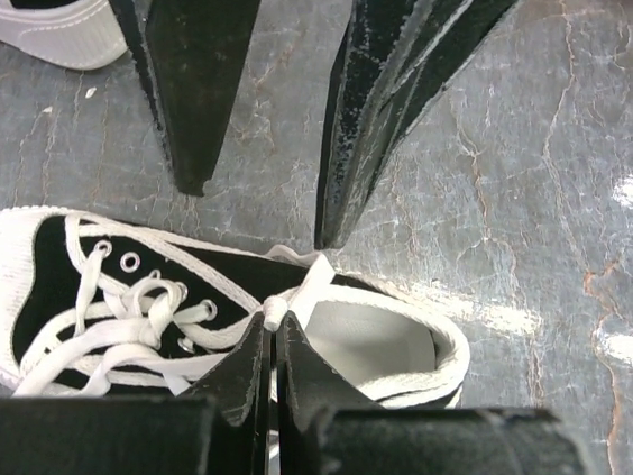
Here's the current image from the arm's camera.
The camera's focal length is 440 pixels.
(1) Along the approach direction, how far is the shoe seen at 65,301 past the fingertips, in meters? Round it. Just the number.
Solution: 0.03
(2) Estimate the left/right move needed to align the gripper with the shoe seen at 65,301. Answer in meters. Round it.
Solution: 0.09 to the left
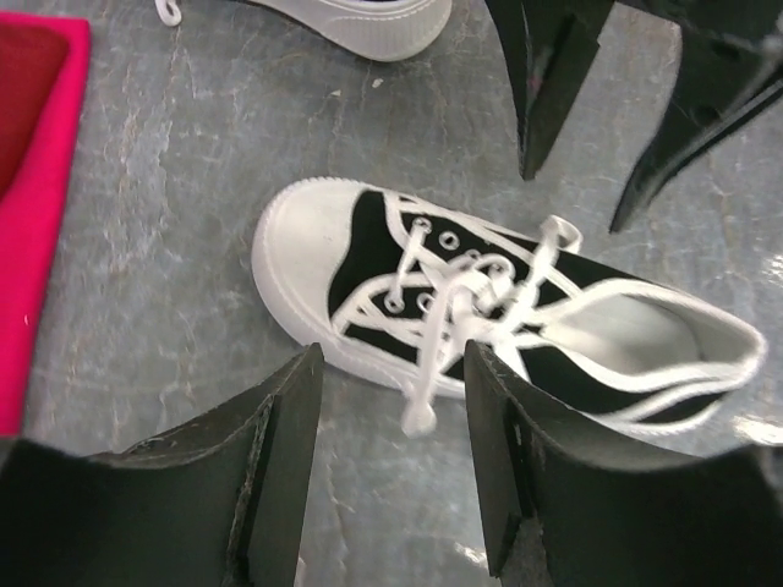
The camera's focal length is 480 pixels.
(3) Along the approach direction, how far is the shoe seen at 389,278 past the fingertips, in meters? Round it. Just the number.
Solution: 0.07
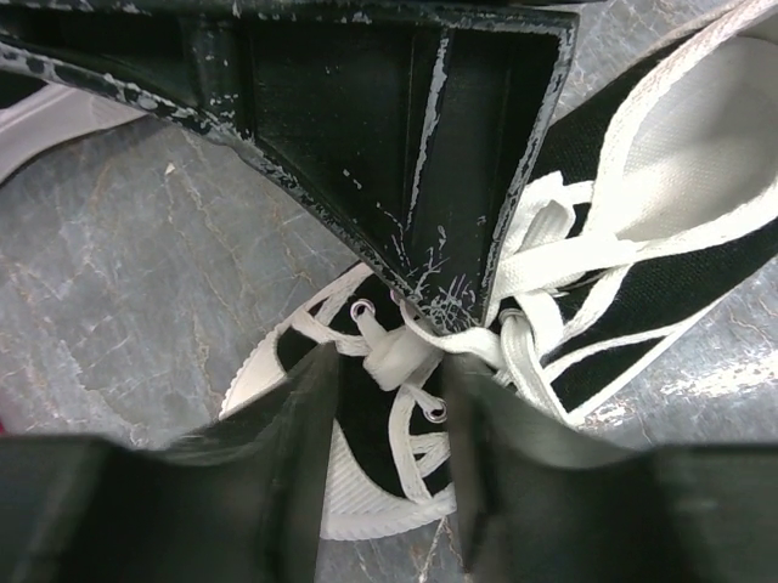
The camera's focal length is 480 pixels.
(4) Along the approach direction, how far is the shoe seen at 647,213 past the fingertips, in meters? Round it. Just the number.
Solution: 0.03
